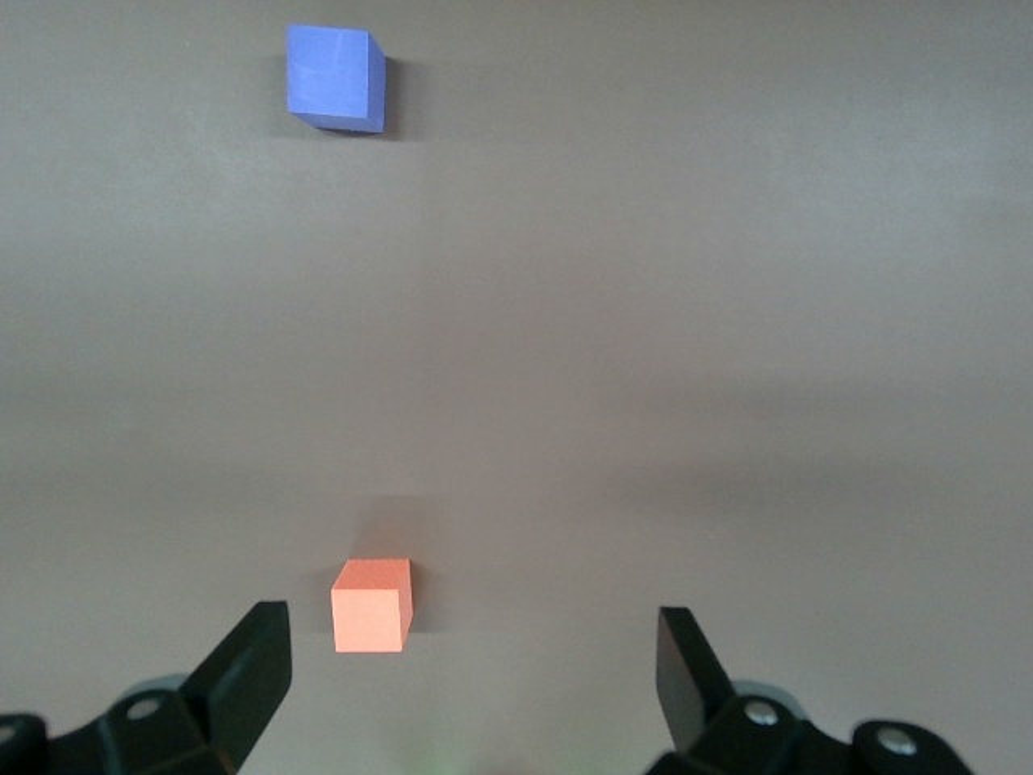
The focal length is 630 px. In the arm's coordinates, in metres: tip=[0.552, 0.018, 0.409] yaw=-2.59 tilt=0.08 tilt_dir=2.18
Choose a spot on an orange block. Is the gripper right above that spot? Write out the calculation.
Orange block: pixel (372, 596)
Spot straight below the gripper: (501, 366)
Offset right in the image: about -0.119 m
Offset up in the image: about -0.197 m
Image right, in the arm's axes = (cos(yaw), sin(yaw)) = (cos(-2.59), sin(-2.59)) = (-0.852, -0.524)
Image up, in the arm's axes = (-sin(yaw), cos(yaw)) = (0.524, -0.852)
Move = offset right * image right + offset up * image up = -0.119 * (-0.852, -0.524) + (-0.197) * (0.524, -0.852) = (-0.002, 0.230) m
Goal = tip + move = (0.552, 0.018) + (-0.002, 0.230) = (0.550, 0.248) m
Length of the move = sqrt((-0.002)^2 + 0.230^2) = 0.230 m
Lined up (within 0.02 m)? 0.230 >= 0.02, so no
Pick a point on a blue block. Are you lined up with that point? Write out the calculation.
Blue block: pixel (334, 65)
Spot straight below the gripper: (501, 366)
Offset right in the image: about -0.118 m
Offset up in the image: about 0.237 m
Image right, in the arm's axes = (cos(yaw), sin(yaw)) = (cos(-2.59), sin(-2.59)) = (-0.852, -0.524)
Image up, in the arm's axes = (-sin(yaw), cos(yaw)) = (0.524, -0.852)
Move = offset right * image right + offset up * image up = -0.118 * (-0.852, -0.524) + 0.237 * (0.524, -0.852) = (0.225, -0.140) m
Goal = tip + move = (0.552, 0.018) + (0.225, -0.140) = (0.777, -0.122) m
Length of the move = sqrt(0.225^2 + (-0.140)^2) = 0.265 m
Lined up (within 0.02 m)? 0.265 >= 0.02, so no
